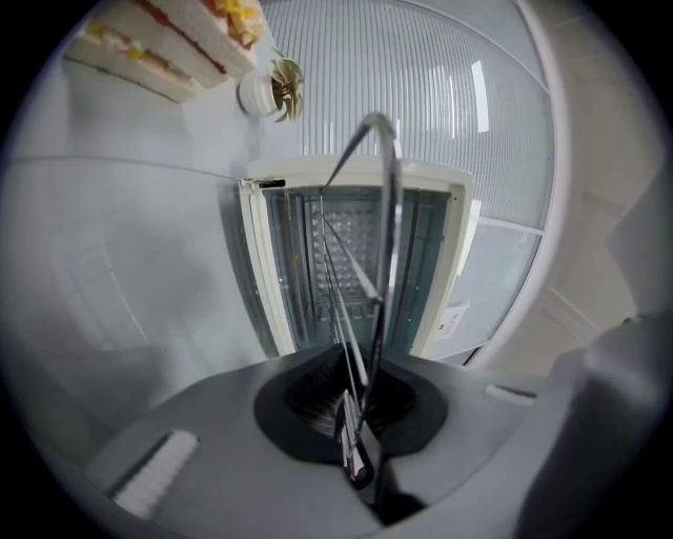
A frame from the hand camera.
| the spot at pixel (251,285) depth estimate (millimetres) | 184 |
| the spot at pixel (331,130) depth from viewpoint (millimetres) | 430 |
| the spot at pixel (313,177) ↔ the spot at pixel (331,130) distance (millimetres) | 483 |
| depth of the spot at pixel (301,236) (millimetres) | 356 |
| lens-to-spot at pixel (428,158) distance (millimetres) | 475 |
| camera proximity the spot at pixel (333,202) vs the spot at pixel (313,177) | spot at pixel (313,177) |
